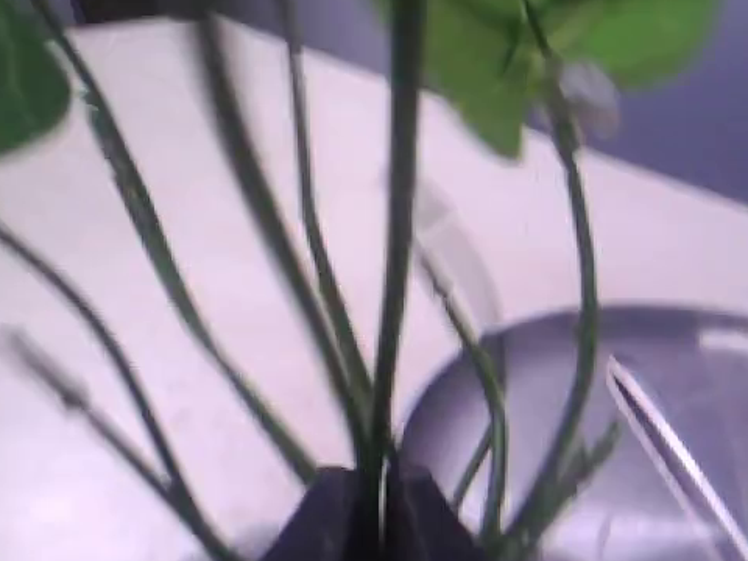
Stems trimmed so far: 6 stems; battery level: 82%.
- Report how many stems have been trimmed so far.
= So far, 6 stems have been trimmed.
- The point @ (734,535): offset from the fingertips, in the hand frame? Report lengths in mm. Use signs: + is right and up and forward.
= (+129, -97, +128)
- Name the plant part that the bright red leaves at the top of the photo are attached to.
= The leaves are green, attached to stems.
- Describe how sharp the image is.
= The image is soft and blurry, with several parts out of focus.
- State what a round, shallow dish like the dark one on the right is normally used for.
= A dish like that is normally used to hold or serve food.
